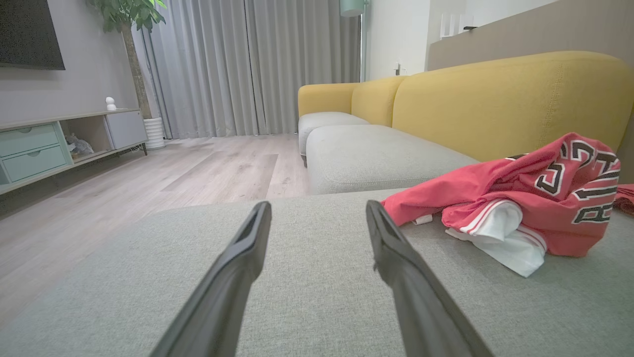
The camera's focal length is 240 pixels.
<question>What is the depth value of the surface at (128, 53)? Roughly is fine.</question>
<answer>That's 102 in.</answer>
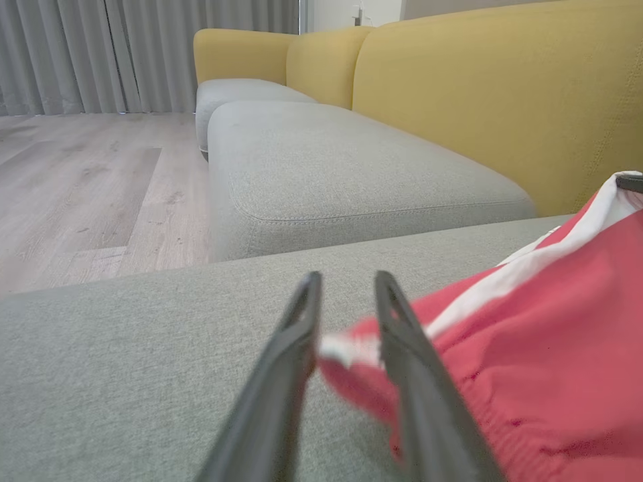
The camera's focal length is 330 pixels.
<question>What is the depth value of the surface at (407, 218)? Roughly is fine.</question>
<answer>That's 19 in.</answer>
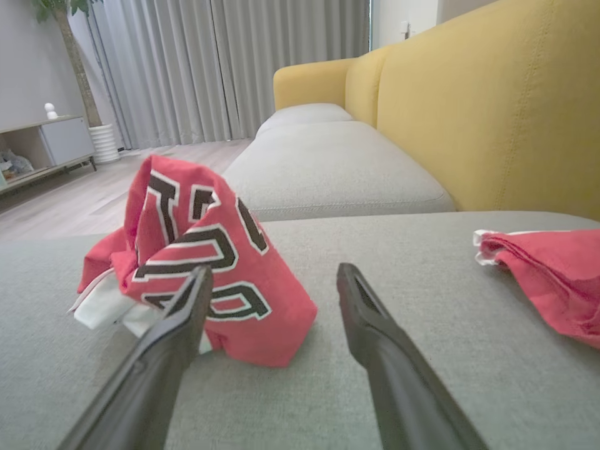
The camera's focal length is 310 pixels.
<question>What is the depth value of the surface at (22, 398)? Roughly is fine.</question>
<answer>That's 7 in.</answer>
